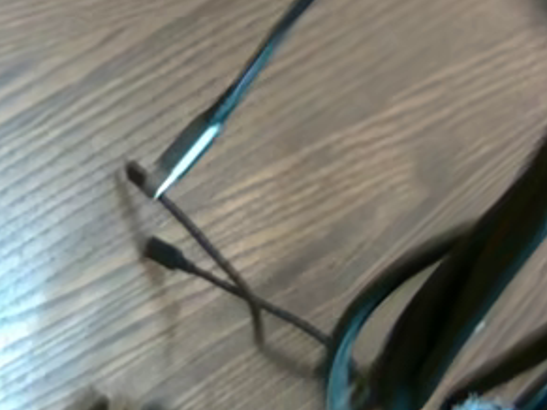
Operator: Which sits further from the lens, the spot at column 2, row 49 or the spot at column 500, row 350?
Robot: the spot at column 500, row 350
Operator: Which sits further from the lens, the spot at column 446, row 179 or the spot at column 529, row 106?
Robot: the spot at column 529, row 106
Operator: What's the depth of the spot at column 344, row 164 in this frame? [centimetres] A rough figure will do. Spell it out.
Robot: forty-three centimetres
